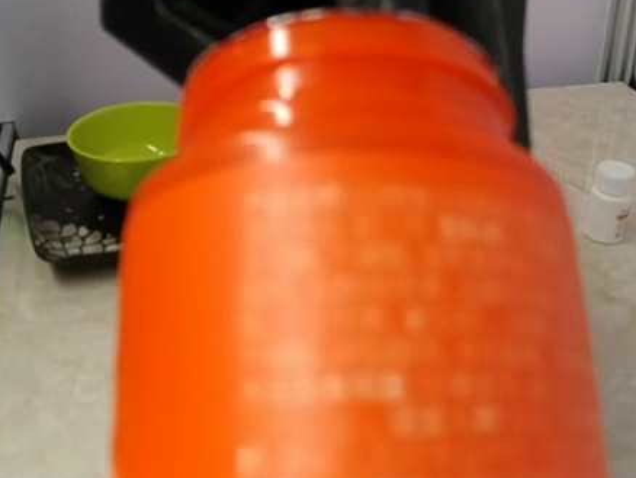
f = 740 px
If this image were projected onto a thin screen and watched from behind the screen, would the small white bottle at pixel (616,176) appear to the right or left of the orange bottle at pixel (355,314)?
Left.
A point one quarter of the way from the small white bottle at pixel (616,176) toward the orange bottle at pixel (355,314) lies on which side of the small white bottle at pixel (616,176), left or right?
Left.
